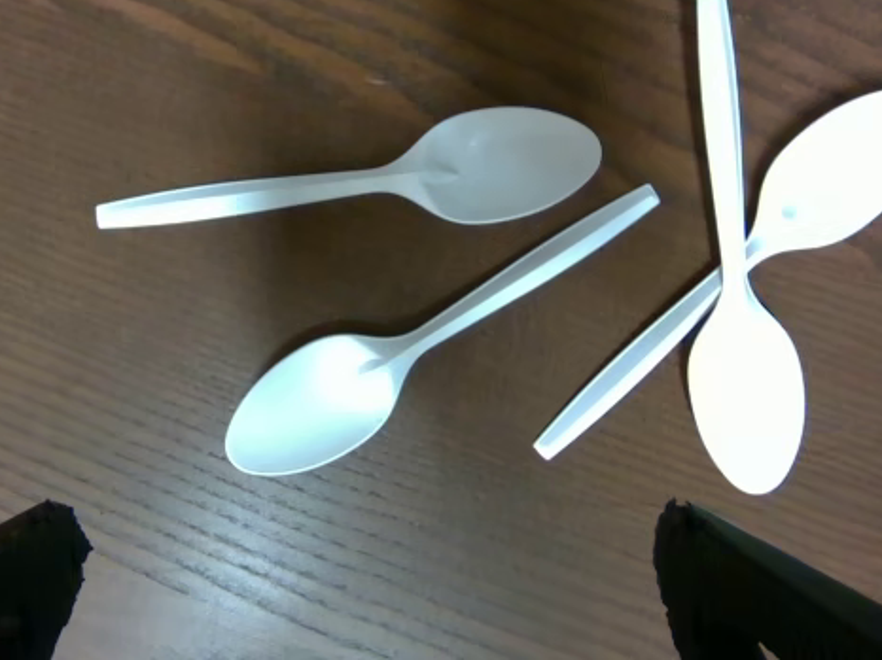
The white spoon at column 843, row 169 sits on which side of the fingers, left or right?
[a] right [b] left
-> [a]
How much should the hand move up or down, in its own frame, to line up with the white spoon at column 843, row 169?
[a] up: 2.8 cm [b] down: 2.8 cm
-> [a]
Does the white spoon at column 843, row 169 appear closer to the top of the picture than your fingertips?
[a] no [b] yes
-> [b]
